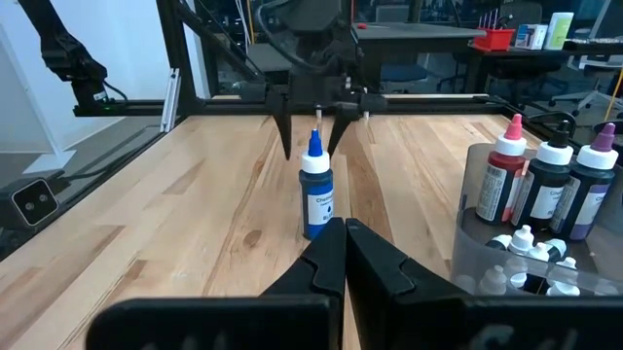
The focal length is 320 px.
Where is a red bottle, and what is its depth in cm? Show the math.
Position in the image: (507, 160)
Endpoints: (490, 224), (518, 113)
Span in pixels = √((518 − 490)² + (224 − 113)²) = 114 px
Actual span ≈ 12.1 cm
Distance from the camera = focal length × actual span / span in pixels = 320 × 12.1 / 114 = 34.0 cm
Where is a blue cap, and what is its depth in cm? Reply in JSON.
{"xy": [314, 151], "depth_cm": 30.3}
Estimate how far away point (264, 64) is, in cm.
104.5
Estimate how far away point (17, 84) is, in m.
2.388
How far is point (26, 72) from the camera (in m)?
2.366
